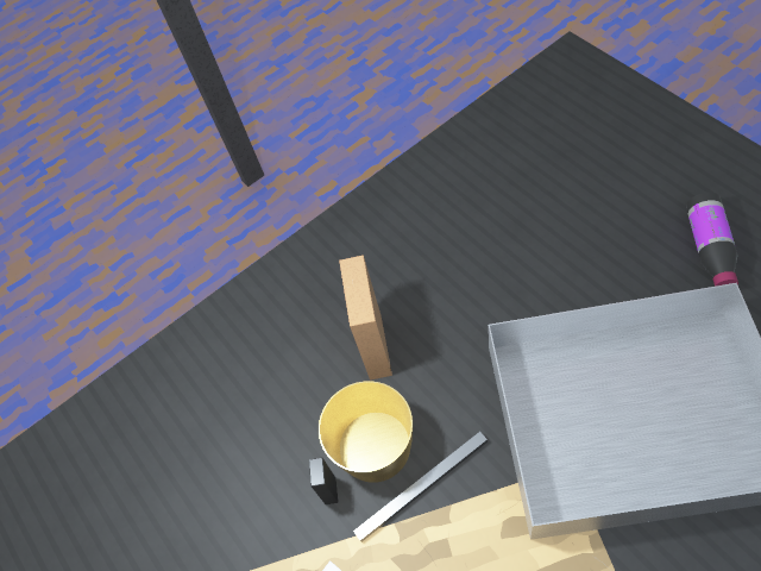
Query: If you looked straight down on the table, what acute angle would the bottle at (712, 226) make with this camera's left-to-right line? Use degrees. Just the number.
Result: 90
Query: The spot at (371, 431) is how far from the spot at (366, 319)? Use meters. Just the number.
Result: 0.184
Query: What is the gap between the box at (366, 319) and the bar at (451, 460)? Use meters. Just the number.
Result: 0.145
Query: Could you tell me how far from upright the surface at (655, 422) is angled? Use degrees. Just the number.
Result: 90
